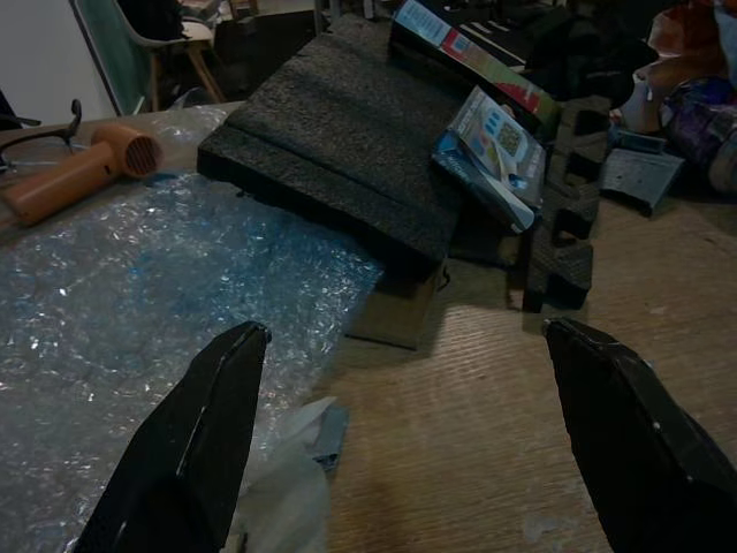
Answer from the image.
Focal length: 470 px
depth difference (the dark grey foam slab seen at (346,150) farther than point (98,427)): 0.100 m
camera depth of point (658,459): 0.067 m
the dark grey foam slab seen at (346,150)–point (423,251) distance: 0.077 m
